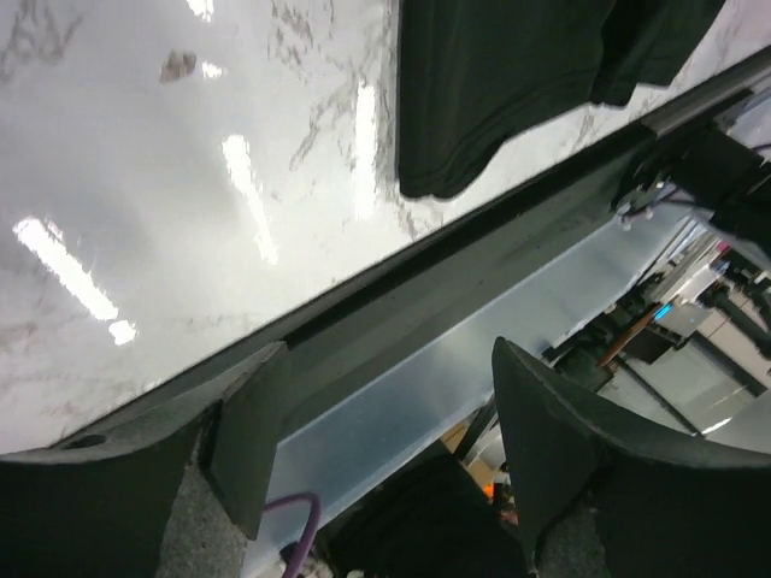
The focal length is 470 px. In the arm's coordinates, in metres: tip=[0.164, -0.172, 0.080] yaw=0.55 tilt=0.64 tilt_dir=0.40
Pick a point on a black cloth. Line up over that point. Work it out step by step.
Black cloth: at (490, 69)
Going straight down, the gripper lands at: (271, 210)
Error right in the picture ≈ 0.107 m
Error up in the picture ≈ 0.023 m
Picture right, in the arm's axes = (cos(yaw), sin(yaw)) = (cos(0.55), sin(0.55)) = (0.853, 0.523)
Picture up, in the arm's axes = (-sin(yaw), cos(yaw)) = (-0.523, 0.853)
Move = error right * picture right + error up * picture up = 0.107 * (0.853, 0.523) + 0.023 * (-0.523, 0.853) = (0.079, 0.076) m
New position = tip + move = (0.164, -0.172) + (0.079, 0.076) = (0.243, -0.096) m
Distance to move = sqrt(0.079^2 + 0.076^2) = 0.110 m
Lined up before moving (within 0.02 m)? 0.110 >= 0.02, so no
